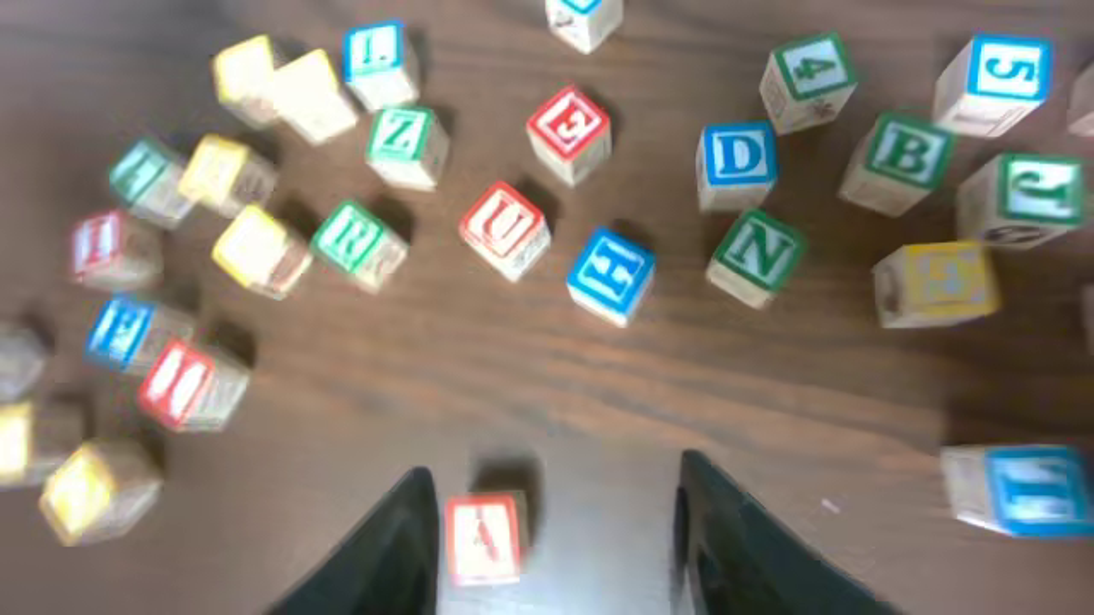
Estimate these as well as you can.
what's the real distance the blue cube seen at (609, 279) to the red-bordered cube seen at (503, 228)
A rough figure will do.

5 centimetres.

